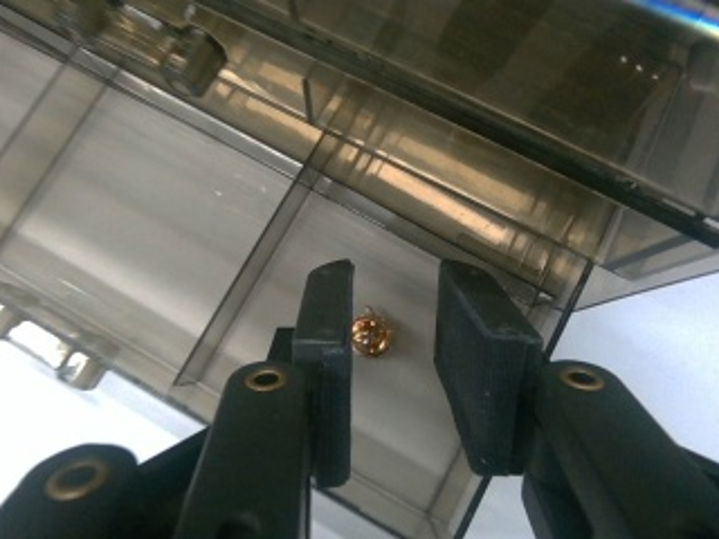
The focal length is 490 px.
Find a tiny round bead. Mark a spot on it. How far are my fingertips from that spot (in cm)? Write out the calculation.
Where the fingertips would meet: at (381, 297), depth ≈ 11.2 cm
Tiny round bead: at (369, 335), depth ≈ 13.1 cm
Ahead = object depth - fingertip depth = 13.1 - 11.2 = 1.9 cm
Right of the fingertips ≈ -0.2 cm
Down from the fingertips ≈ 1.1 cm
Straight-line distance = sqrt(ahead^2 + right^2 + down^2) = sqrt(1.9^2 + (-0.2)^2 + 1.1^2) = 2.2 cm
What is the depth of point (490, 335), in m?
0.073
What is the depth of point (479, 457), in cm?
7.6
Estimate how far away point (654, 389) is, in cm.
13.2
